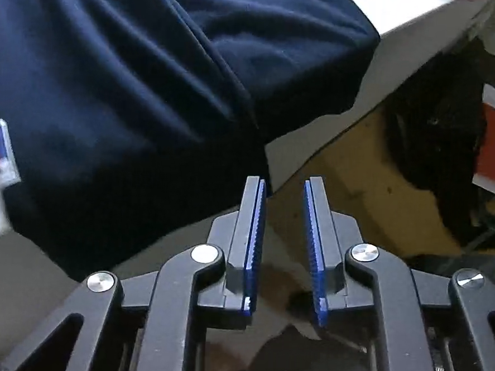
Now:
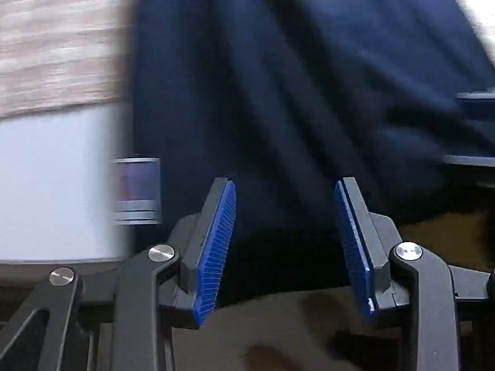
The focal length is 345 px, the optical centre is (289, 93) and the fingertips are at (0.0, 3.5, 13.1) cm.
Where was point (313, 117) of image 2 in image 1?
[145, 48]
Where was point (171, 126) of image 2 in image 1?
[19, 92]
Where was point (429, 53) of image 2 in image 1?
out of view
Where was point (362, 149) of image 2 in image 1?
[199, 64]
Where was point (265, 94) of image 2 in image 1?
[99, 42]
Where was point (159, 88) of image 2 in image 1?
[1, 64]
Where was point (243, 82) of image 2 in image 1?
[77, 37]
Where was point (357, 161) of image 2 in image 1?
[196, 74]
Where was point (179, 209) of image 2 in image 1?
[41, 159]
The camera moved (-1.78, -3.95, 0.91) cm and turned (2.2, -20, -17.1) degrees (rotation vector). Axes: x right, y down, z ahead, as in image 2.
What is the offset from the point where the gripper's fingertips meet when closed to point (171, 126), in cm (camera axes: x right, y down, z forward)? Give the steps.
In image 1: (19, 92)
Lens distortion: too large to triangulate
Depth by eye ~ 15.2 cm
Right of the camera ~ -5.4 cm
Down from the camera ~ 1.5 cm
From the fingertips = (right, down, depth) - fingertips = (-5.4, 1.5, 15.2) - (0.0, 3.5, 13.1) = (-5.4, -2.0, 2.1) cm
Would the fingertips close on that exact spot? no
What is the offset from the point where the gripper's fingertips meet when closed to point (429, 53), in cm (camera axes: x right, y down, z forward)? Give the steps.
In image 1: out of view, so can't triangulate
Depth by eye ~ 20.1 cm
Right of the camera ~ 8.7 cm
Down from the camera ~ -2.5 cm
From the fingertips = (right, down, depth) - fingertips = (8.7, -2.5, 20.1) - (0.0, 3.5, 13.1) = (8.7, -6.0, 7.0) cm
Would the fingertips close on that exact spot? no
